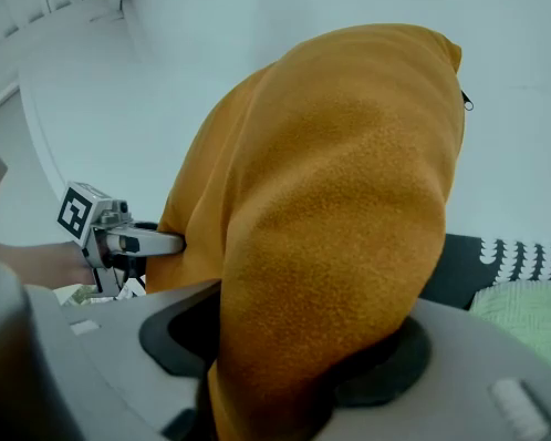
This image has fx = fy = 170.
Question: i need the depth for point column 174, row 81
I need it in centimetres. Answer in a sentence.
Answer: Looking through the camera, point column 174, row 81 is about 70.9 centimetres away.

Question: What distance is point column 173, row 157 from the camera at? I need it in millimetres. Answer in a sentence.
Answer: From the lens, point column 173, row 157 is about 1165 millimetres away.

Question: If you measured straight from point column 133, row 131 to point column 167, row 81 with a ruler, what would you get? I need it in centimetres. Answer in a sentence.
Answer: From point column 133, row 131 to point column 167, row 81 it is 51.3 centimetres.

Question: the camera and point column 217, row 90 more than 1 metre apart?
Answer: No.

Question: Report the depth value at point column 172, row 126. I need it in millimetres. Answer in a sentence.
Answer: The depth of point column 172, row 126 is 1084 millimetres.

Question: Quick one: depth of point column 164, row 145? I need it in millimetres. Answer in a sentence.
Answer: Point column 164, row 145 lies at roughly 1120 millimetres from the camera.

